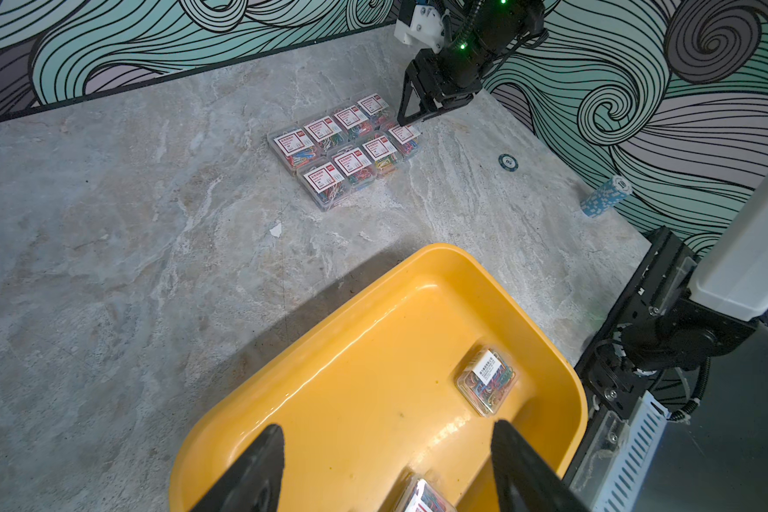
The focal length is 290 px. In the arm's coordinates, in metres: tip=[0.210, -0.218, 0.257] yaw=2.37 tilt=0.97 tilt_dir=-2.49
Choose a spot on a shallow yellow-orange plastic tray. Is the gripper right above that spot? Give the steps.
Shallow yellow-orange plastic tray: at (359, 393)
Spot straight below the gripper: (338, 432)
Offset right in the image: about 0.020 m
Offset up in the image: about 0.035 m
Image right, in the arm's axes = (cos(yaw), sin(yaw)) = (cos(2.37), sin(2.37)) = (-0.717, 0.697)
Image up, in the arm's axes = (-sin(yaw), cos(yaw)) = (-0.697, -0.717)
Move = offset right * image right + offset up * image up = 0.020 * (-0.717, 0.697) + 0.035 * (-0.697, -0.717) = (-0.039, -0.011) m
Goal = tip + move = (0.210, -0.218) + (-0.039, -0.011) = (0.171, -0.229) m
Distance to move = sqrt((-0.039)^2 + (-0.011)^2) = 0.041 m
Lined up (within 0.02 m)? 0.041 >= 0.02, so no
